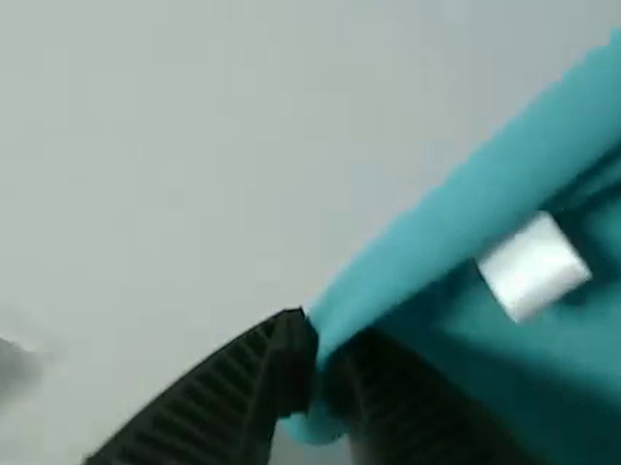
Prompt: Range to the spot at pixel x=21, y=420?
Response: 52.6 cm.

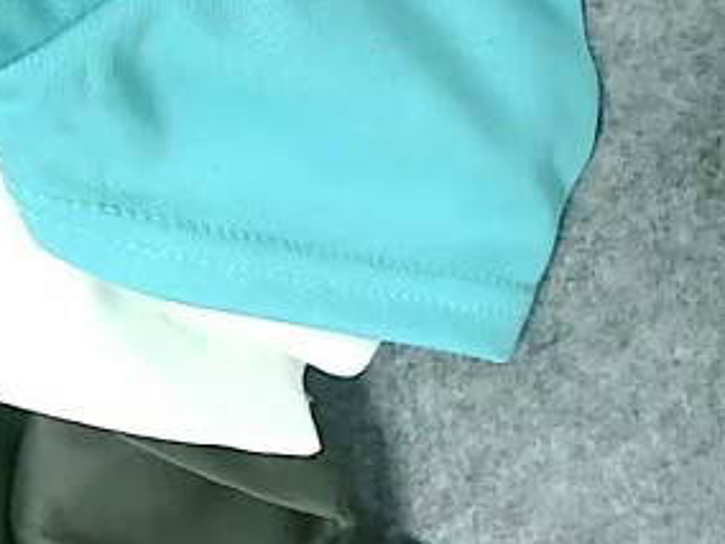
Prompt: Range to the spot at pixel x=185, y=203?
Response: 21.2 cm.

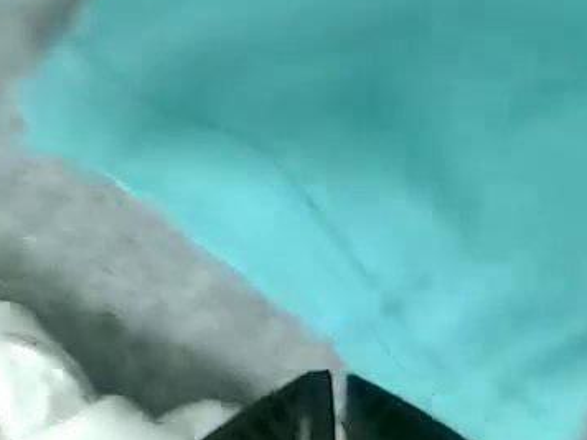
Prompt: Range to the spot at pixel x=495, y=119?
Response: 16.8 cm.

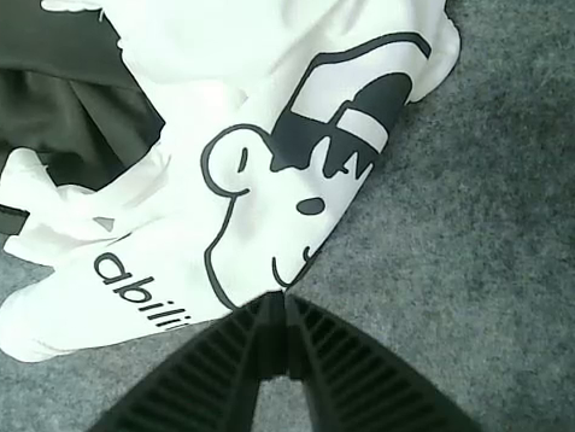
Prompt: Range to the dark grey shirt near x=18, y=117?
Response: 23.6 cm.

